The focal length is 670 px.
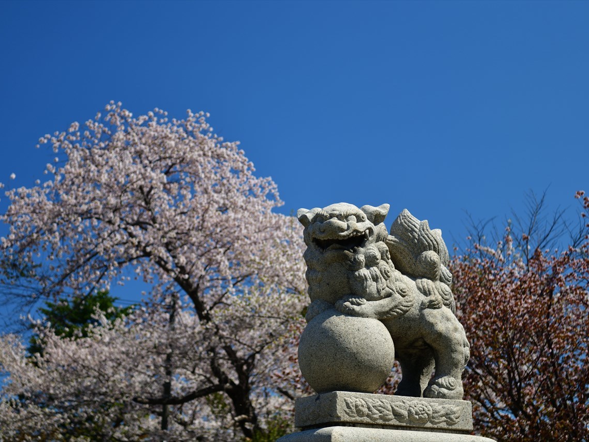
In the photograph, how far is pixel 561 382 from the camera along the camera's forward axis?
911 cm

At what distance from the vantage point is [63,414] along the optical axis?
14.8m

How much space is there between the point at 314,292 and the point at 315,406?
2.68 feet

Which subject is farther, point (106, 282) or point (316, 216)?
point (106, 282)

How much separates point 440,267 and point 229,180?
10.6 m

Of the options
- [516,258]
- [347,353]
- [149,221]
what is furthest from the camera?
[149,221]

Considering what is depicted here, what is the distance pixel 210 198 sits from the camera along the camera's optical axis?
47.6 feet

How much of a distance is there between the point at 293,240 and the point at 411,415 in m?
11.1

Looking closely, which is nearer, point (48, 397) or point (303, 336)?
point (303, 336)

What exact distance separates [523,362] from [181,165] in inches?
348

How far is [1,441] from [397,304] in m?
18.1

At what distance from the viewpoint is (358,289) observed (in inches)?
185

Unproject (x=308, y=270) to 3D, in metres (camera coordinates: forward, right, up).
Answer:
(4.94, 0.10, -0.36)

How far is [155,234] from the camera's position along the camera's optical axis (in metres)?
13.3

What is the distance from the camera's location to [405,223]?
5.21 m

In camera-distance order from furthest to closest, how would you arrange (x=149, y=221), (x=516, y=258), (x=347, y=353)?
(x=149, y=221), (x=516, y=258), (x=347, y=353)

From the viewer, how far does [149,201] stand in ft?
45.4

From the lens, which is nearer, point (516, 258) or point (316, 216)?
point (316, 216)

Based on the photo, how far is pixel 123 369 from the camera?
13947 millimetres

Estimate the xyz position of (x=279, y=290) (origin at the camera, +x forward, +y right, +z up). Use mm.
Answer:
(14637, -328, -1527)

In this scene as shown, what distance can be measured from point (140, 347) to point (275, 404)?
144 inches

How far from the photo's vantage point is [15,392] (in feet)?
61.2

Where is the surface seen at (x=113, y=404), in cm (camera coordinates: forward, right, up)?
(1427, -385, -390)
